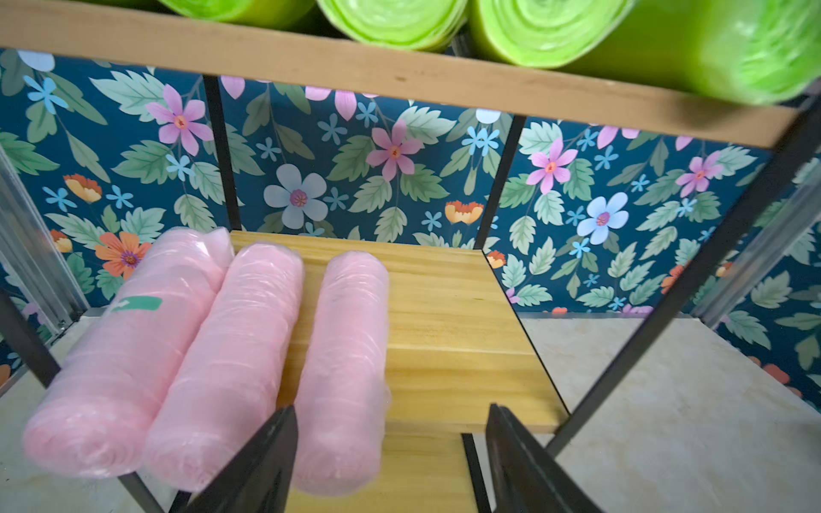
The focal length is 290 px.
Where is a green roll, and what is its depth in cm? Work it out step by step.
Location: (526, 33)
Opposite edges: (471, 34), (607, 34)
Apparent span = 607 − 471 = 136 px
Real span ≈ 4.1 cm
Distance from the camera = focal length × real span ÷ apparent span = 290 × 4.1 ÷ 136 = 8.7 cm
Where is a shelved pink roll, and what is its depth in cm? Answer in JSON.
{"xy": [343, 394], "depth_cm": 13.1}
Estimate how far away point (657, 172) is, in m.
0.455
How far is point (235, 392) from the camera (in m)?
0.127
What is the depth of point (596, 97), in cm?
8.8
